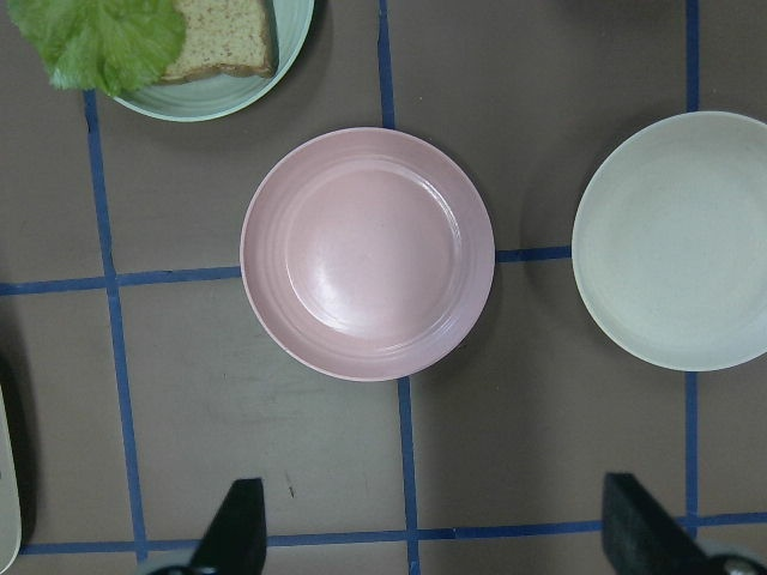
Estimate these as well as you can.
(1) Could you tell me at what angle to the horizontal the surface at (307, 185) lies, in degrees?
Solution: 28
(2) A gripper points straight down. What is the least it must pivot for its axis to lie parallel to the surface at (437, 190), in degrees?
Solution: 64
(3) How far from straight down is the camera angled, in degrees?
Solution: 6
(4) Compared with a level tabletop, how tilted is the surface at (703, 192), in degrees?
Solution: 2
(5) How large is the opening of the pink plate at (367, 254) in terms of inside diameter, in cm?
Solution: 19.2
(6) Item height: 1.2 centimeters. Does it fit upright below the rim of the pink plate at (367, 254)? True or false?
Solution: true
